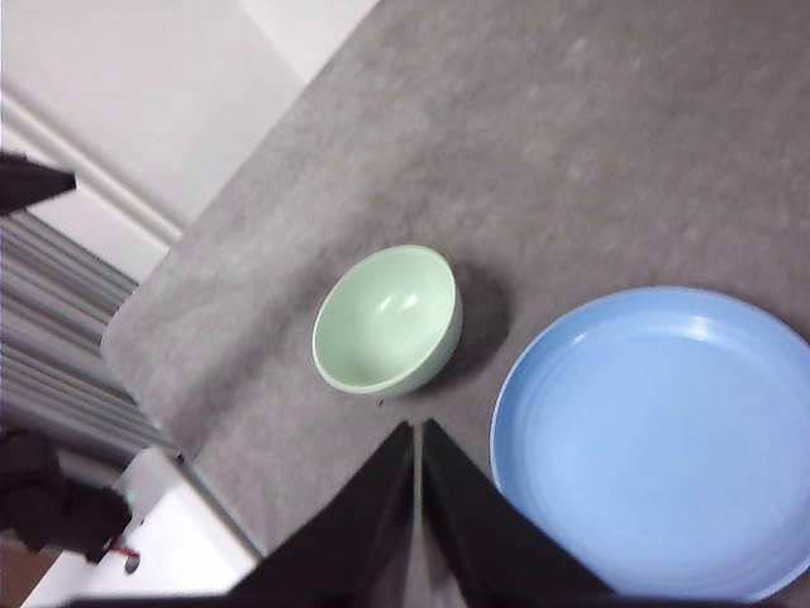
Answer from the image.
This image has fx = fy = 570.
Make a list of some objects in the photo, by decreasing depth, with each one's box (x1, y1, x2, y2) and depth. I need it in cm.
light green bowl: [313, 244, 462, 398], 51.7 cm
blue plate: [491, 288, 810, 600], 36.1 cm

